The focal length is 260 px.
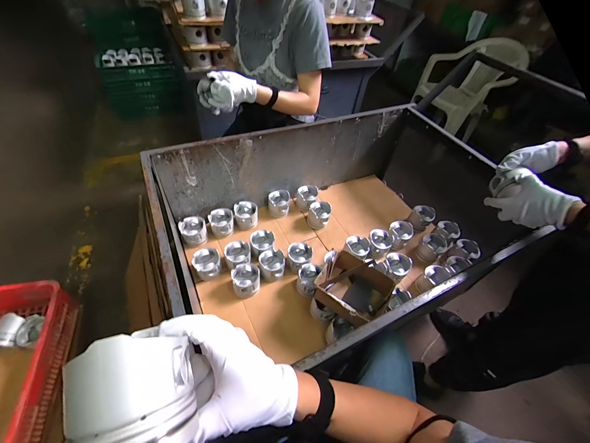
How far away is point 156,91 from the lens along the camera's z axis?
6.705 feet

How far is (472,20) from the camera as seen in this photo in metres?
1.701

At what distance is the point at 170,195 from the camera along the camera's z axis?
3.024 ft

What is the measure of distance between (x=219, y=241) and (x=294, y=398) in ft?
2.712

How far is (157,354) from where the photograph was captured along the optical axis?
0.732 feet

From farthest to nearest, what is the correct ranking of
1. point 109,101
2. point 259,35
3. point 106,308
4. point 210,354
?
point 109,101
point 106,308
point 259,35
point 210,354

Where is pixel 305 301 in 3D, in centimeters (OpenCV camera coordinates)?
(3.5, 27.8, 92.0)

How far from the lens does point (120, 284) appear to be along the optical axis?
1200 millimetres

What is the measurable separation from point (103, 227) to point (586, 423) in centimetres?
227.6

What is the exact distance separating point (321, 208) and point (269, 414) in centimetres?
90.6

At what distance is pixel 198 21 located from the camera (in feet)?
3.659

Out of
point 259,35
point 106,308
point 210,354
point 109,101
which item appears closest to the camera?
point 210,354

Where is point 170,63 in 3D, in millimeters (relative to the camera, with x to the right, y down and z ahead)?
(-941, -1197, 2001)

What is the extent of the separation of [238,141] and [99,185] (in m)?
1.184

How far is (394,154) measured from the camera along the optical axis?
1.262 m

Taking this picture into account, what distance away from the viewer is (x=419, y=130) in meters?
1.107

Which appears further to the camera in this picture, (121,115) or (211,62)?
(121,115)

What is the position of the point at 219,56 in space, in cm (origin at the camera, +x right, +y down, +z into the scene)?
(-34.9, -75.9, 122.0)

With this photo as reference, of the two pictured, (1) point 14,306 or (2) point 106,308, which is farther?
(2) point 106,308

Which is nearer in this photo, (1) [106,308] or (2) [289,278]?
(2) [289,278]

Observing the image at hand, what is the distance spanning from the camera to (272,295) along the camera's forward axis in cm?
91.5

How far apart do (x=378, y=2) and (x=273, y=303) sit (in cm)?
237.2

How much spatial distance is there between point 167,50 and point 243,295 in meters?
1.996
